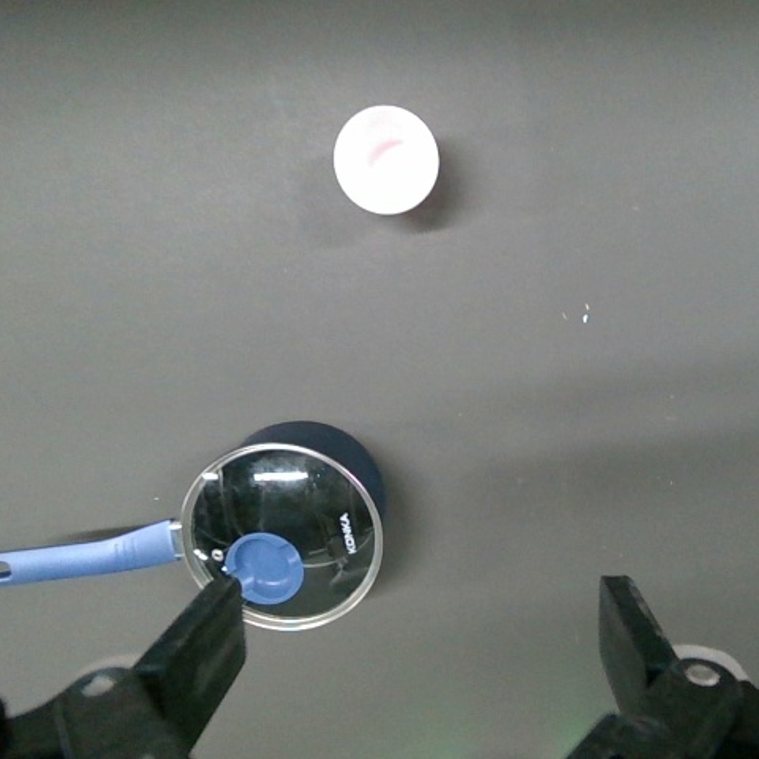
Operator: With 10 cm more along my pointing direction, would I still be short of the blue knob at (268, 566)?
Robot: yes
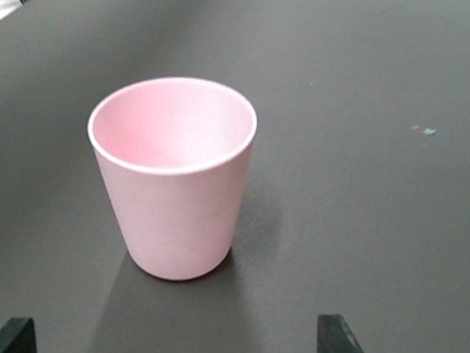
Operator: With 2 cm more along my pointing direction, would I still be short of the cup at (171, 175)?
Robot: yes
